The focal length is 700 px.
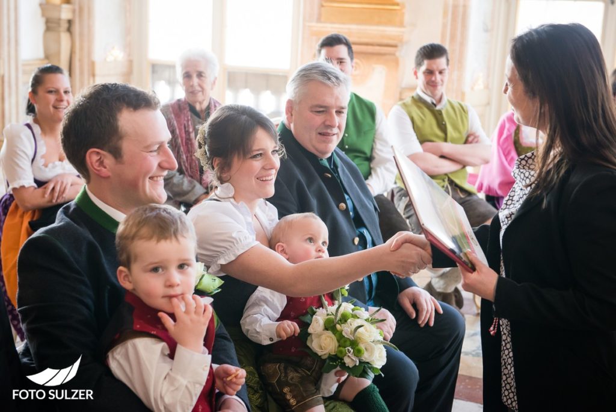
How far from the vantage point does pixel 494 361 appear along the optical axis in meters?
2.28

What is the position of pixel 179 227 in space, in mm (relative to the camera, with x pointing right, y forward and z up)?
(-294, 1594, -50)

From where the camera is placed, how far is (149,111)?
1.85 m

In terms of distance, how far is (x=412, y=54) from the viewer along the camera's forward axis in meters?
6.02

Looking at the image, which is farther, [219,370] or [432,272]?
[432,272]

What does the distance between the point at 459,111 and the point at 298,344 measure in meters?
2.84

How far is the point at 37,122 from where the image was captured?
365 centimetres

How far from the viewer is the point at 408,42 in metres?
6.03

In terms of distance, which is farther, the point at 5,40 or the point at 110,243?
the point at 5,40

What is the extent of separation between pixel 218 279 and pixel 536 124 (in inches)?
41.6

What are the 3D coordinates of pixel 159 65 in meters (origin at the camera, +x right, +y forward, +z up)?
(-1.57, 7.39, 1.48)

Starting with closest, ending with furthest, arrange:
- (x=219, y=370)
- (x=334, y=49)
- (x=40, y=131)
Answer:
1. (x=219, y=370)
2. (x=40, y=131)
3. (x=334, y=49)

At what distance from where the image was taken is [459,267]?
6.51ft

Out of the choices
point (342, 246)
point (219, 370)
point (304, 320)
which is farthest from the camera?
point (342, 246)

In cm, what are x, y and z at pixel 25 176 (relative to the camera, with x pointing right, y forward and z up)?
(-140, 345, 15)

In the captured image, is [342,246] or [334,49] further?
[334,49]

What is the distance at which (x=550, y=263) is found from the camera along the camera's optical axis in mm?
2023

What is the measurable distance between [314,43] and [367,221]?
143 inches

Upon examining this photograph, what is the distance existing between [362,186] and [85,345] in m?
1.52

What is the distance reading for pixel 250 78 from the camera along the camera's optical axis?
7273 mm

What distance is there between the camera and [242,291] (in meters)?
2.15

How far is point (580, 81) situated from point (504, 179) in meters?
2.37

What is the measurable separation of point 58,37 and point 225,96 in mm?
1722
